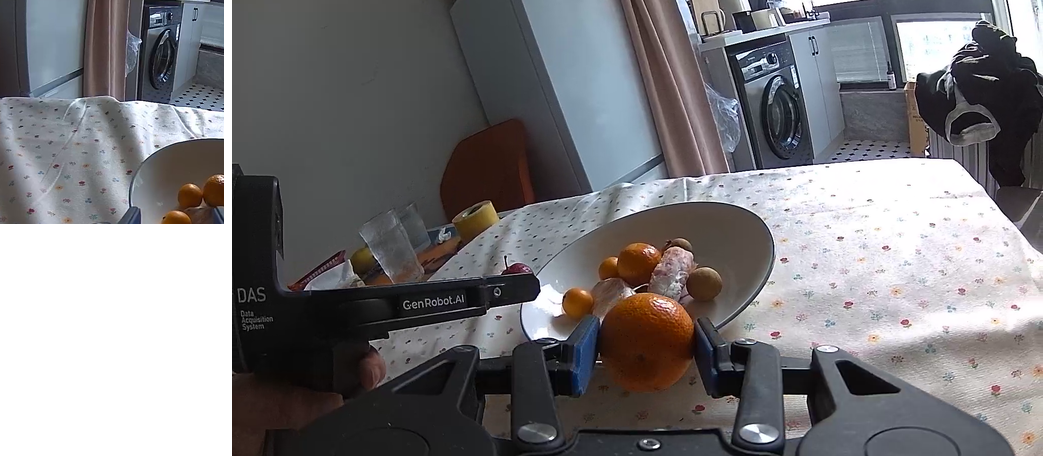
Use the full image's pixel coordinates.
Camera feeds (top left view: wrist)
Prompt: Report the depth value at the surface at [209, 49]. Report lengths in cm. Leave out the unit.
Response: 260.9

Prompt: What is the distance between the camera and the mandarin at [222, 191], in cm? Leave out the unit.
Response: 22.3

Prompt: Please identify which of the surface at [124, 180] and the surface at [133, 125] is nearest the camera.
Response: surface at [124, 180]

Prompt: distance the surface at [33, 106] and the mandarin at [222, 191]
Report lengths in cm. Leave out the unit.
Response: 35.2

Prompt: Give me the depth of the surface at [221, 63]. Report lengths in cm. Leave out the unit.
Response: 251.1

Prompt: Measure how much further back the surface at [33, 106] is relative to the surface at [162, 186]. Report lengths in cm. Leave out the unit.
Response: 21.6

